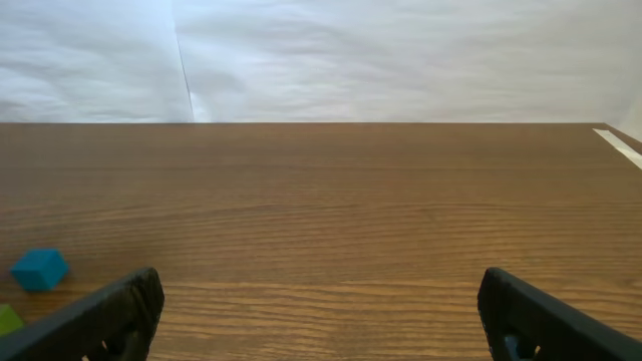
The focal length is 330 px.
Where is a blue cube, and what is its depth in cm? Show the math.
Pixel: (38, 271)
Edge pixels: (26, 254), (56, 284)
Apparent size = sqrt((56 - 26)**2 + (284 - 254)**2) = 42 px
True size ~ 3.8 cm
Distance from the camera = focal length * true size / apparent size = 330 * 3.8 / 42 = 29.9 cm
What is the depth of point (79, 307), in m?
0.075
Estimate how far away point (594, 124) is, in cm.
63.7
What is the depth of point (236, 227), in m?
0.381
